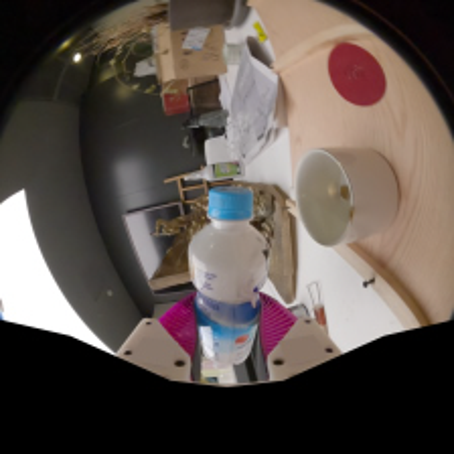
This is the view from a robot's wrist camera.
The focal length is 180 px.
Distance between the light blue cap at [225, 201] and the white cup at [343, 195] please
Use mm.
Roughly 160 millimetres

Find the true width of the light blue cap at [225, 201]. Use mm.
Roughly 24 millimetres

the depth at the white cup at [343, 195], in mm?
Roughly 175 millimetres

